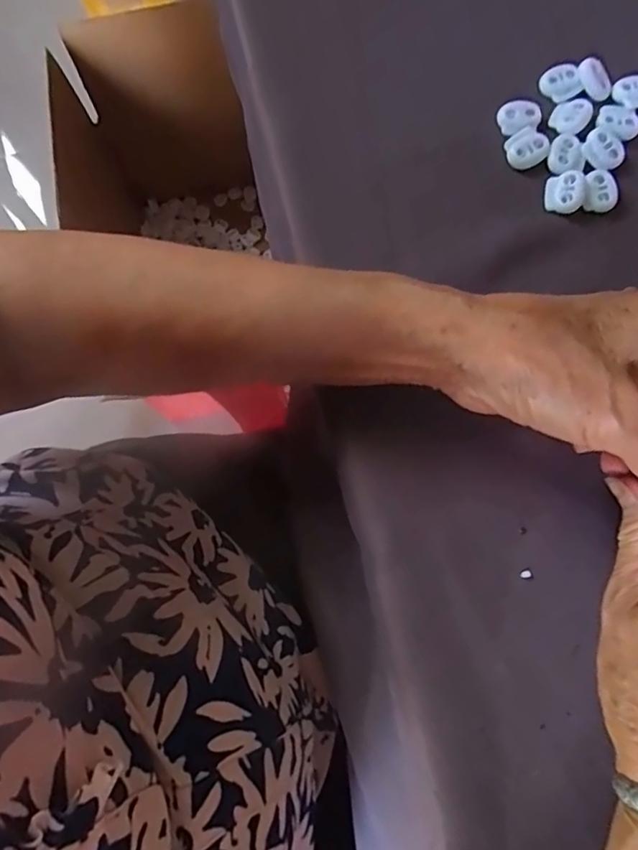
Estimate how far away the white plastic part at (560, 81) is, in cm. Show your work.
Edge pixels: (540, 92), (579, 73)
Real span ≈ 2.3 cm
Span in pixels = √((579 − 540)² + (92 − 73)²) = 43 px
Focal length ≈ 580 px
Depth = focal length × real span ÷ span in pixels = 580 × 2.3 ÷ 43 = 31.0 cm
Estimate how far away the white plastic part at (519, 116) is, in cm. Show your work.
Edge pixels: (496, 118), (542, 118)
Real span ≈ 2.4 cm
Span in pixels = 542 − 496 = 46 px
Depth = focal length × real span ÷ span in pixels = 580 × 2.4 ÷ 46 = 30.3 cm
